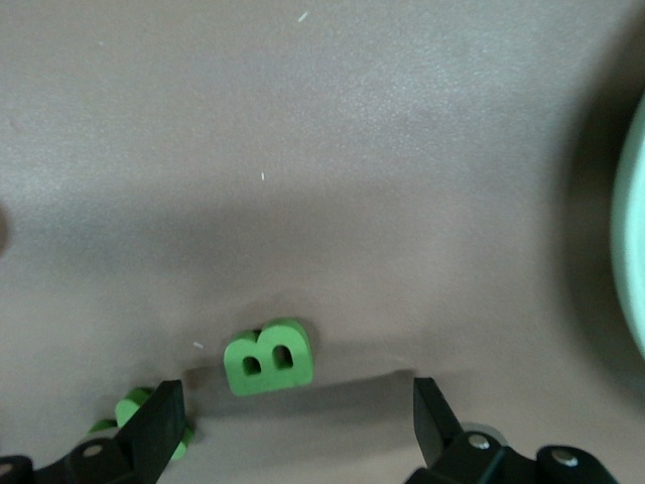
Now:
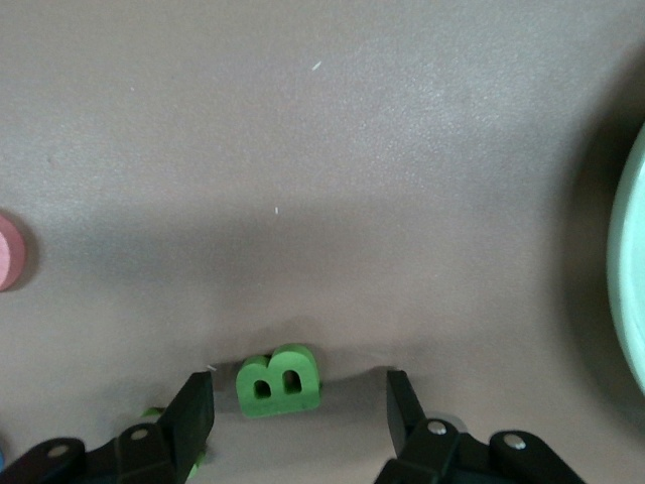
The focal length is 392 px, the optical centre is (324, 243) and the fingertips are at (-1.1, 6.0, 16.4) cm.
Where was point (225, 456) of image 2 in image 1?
[215, 435]
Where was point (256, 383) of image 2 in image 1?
[245, 359]
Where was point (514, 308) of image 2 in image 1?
[519, 294]
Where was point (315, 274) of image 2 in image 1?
[307, 254]
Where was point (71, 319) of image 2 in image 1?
[45, 296]
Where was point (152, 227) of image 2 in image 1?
[130, 196]
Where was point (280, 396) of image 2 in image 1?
[270, 372]
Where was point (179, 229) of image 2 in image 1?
[160, 198]
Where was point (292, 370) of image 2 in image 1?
[282, 345]
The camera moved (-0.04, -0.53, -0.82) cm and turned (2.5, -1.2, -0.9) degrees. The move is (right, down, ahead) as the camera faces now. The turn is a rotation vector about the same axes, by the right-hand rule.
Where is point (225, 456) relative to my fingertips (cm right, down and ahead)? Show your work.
In image 1: (215, 435)
Lens distortion: small
With the camera's turn undone = (215, 435) rotated by (-2.5, 1.2, 0.9) degrees = (218, 454)
Disparity in x = 218 - 225 = -7 px, too small to triangulate
Depth: about 16.0 cm
Right of the camera = (x - centre x) * depth / focal length = (225 - 324) * 16.0 / 392 = -4.0 cm
Down from the camera = (y - centre y) * depth / focal length = (456 - 243) * 16.0 / 392 = 8.7 cm
Offset = (right, down, depth) - fingertips = (-4.0, 8.7, 16.0) - (-1.1, 6.0, 16.4) = (-2.9, 2.7, -0.4) cm
Between the fingers? no
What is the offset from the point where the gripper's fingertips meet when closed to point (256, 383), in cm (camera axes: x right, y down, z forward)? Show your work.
In image 1: (245, 359)
Lens distortion: small
With the camera's turn undone = (245, 359) rotated by (-2.5, 1.2, 0.9) degrees = (251, 376)
Disparity in y = 376 - 383 = -7 px, too small to triangulate
Depth: about 14.7 cm
Right of the camera = (x - centre x) * depth / focal length = (256 - 324) * 14.7 / 392 = -2.5 cm
Down from the camera = (y - centre y) * depth / focal length = (383 - 243) * 14.7 / 392 = 5.2 cm
Offset = (right, down, depth) - fingertips = (-2.5, 5.2, 14.7) - (-1.1, 6.0, 16.4) = (-1.4, -0.8, -1.7) cm
Between the fingers? yes
